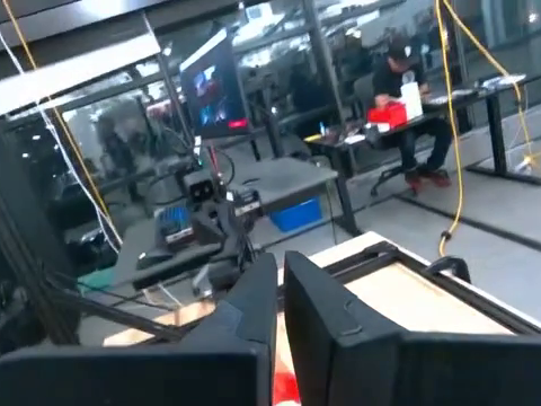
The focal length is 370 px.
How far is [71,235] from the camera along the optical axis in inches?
139.61

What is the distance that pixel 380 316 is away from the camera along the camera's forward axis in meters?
0.07

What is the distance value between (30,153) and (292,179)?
124.76 inches

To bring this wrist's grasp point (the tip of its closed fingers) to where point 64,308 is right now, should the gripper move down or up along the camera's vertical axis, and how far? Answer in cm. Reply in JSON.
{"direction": "down", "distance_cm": 18.8}

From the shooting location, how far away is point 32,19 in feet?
10.23

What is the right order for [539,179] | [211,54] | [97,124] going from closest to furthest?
[211,54]
[539,179]
[97,124]

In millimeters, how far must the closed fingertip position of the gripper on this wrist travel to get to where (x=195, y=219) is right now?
510

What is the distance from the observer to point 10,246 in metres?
0.62

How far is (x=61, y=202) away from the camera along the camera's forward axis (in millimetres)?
3480

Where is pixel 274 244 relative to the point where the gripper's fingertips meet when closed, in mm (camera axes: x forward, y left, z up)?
(3207, -28, -352)

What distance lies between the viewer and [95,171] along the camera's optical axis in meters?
3.60

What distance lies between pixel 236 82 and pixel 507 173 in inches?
119.51

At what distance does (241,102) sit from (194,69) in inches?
14.54

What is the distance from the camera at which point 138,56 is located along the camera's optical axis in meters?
3.44

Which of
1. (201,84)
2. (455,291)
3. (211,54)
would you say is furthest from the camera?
(201,84)

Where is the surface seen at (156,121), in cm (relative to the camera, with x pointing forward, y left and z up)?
(362.7, 116.2, 82.9)

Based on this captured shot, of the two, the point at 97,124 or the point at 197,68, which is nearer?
the point at 197,68

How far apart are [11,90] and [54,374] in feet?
13.68

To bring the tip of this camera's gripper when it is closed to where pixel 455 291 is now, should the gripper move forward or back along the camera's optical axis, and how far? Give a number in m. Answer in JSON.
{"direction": "forward", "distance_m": 0.596}

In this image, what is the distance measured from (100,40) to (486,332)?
378.3 centimetres

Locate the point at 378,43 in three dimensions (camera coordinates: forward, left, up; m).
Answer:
(3.899, -1.117, 1.668)

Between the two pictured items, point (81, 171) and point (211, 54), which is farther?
point (81, 171)

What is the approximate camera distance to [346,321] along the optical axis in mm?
65

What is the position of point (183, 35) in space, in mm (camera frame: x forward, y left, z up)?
(3489, 852, 1629)

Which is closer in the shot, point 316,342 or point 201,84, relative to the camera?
point 316,342

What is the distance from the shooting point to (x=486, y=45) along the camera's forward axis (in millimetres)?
4262

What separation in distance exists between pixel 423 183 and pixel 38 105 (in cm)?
373.7
